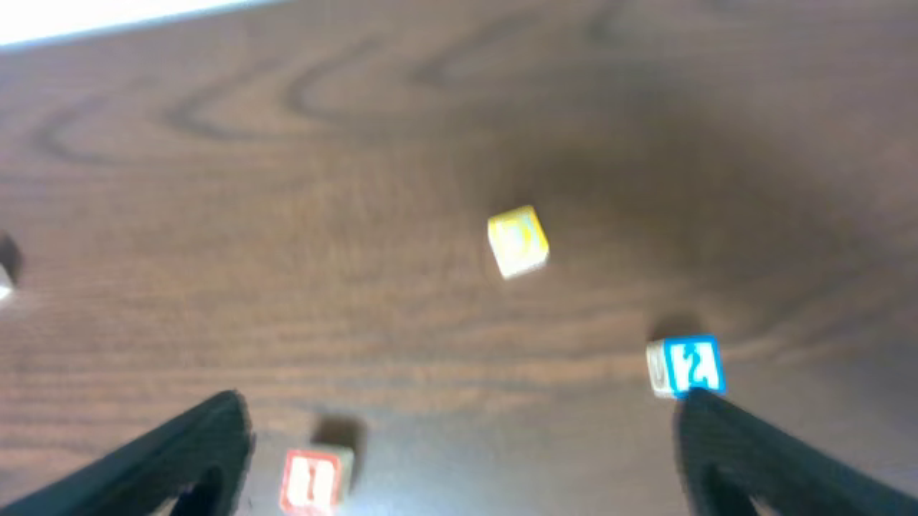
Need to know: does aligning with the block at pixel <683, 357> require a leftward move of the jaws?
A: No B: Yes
A
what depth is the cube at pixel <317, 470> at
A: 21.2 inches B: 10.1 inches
B
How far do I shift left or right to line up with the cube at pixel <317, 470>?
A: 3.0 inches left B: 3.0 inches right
A
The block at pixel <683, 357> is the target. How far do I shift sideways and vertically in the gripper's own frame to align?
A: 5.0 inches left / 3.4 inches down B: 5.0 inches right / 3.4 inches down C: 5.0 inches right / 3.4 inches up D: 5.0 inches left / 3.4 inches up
B
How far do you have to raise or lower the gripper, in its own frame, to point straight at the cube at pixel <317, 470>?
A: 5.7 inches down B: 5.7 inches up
A
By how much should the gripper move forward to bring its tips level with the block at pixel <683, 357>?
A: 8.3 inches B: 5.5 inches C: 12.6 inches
B
